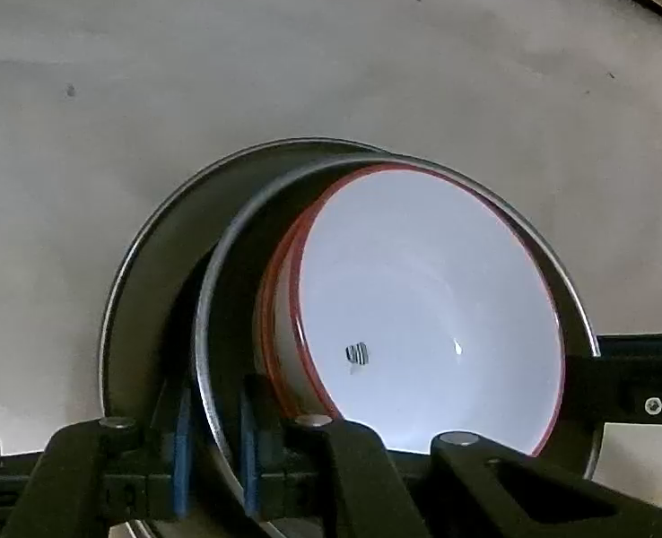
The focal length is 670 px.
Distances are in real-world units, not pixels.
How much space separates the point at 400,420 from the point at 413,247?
1.89 inches

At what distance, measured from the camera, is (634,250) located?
32.2cm

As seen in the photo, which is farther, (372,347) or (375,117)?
(375,117)

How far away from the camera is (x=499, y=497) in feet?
0.271

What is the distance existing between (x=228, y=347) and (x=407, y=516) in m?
0.080

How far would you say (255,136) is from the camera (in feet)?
0.818

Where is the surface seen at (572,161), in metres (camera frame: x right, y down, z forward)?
(0.124, -0.052, 0.323)

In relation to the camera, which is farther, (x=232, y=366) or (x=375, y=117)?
(x=375, y=117)

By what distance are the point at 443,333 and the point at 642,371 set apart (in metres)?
0.061

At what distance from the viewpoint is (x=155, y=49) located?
24.4 cm

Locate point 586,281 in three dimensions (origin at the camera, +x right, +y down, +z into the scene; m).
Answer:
(0.119, 0.007, 0.298)

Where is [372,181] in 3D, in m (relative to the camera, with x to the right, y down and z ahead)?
(0.011, -0.023, 0.177)

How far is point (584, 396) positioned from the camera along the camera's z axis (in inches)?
7.46

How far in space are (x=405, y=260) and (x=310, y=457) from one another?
9.2 centimetres

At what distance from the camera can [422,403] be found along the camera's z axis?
18.7 cm

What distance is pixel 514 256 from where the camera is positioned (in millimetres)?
194

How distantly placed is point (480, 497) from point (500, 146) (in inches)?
9.61

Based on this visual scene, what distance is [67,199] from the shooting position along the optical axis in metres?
0.210

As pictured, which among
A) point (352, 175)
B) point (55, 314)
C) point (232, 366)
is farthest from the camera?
point (55, 314)

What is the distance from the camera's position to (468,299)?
0.637ft

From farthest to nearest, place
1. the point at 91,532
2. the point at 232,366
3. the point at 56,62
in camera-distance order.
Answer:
the point at 56,62 → the point at 232,366 → the point at 91,532

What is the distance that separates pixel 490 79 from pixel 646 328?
0.144m

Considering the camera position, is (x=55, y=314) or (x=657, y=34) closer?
(x=55, y=314)
